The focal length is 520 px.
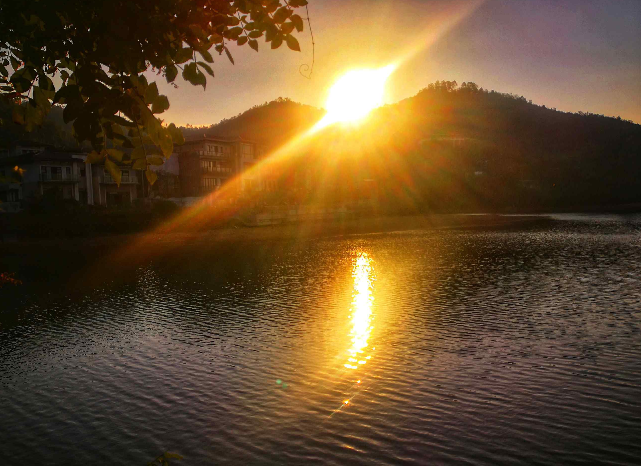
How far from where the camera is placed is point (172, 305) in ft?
65.2

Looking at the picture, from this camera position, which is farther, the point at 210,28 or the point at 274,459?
the point at 274,459

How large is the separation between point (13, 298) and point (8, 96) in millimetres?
21971

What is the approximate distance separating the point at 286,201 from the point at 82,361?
2221 inches

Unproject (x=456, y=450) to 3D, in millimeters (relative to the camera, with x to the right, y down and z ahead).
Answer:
(2008, 3202, 7660)

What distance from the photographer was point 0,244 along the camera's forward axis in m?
42.0

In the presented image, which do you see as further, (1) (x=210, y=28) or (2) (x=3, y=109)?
(2) (x=3, y=109)

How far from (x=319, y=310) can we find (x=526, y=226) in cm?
4698

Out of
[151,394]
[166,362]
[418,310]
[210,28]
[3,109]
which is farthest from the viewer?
[418,310]

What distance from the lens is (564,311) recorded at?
53.0ft

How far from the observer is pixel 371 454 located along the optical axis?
7763mm

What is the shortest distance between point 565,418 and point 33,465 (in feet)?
27.6

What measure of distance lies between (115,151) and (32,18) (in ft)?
3.75

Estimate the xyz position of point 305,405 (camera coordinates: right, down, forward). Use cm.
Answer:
(-29, 320, 965)

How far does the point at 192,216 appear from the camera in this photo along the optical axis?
53.6 meters

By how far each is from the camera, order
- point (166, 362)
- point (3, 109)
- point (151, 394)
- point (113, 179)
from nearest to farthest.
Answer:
point (113, 179), point (3, 109), point (151, 394), point (166, 362)

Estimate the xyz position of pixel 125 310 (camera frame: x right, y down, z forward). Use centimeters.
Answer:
(-727, 288, 1933)

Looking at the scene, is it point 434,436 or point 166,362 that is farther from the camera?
point 166,362

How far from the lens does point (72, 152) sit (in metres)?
63.4

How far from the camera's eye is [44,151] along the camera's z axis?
6206cm

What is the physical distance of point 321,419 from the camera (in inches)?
355

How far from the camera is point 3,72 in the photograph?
3939 millimetres

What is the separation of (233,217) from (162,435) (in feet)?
159
